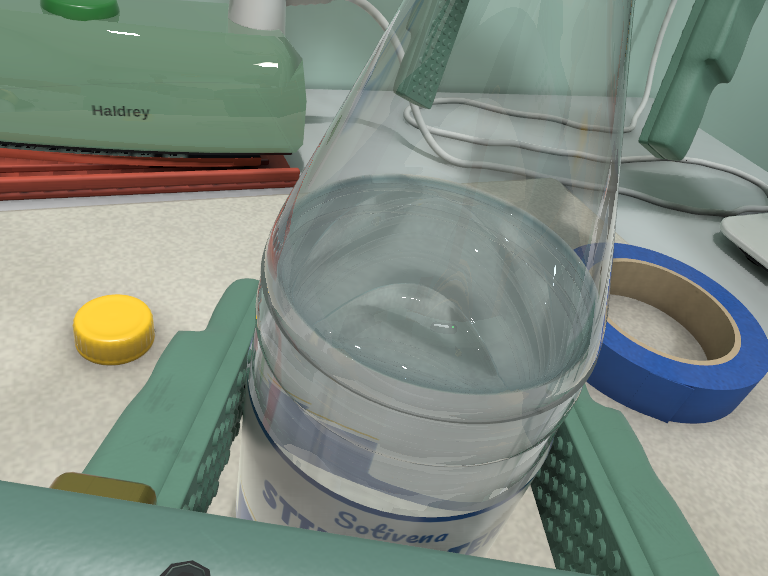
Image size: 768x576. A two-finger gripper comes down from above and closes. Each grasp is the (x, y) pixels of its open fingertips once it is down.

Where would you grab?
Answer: [[44, 344], [180, 327]]

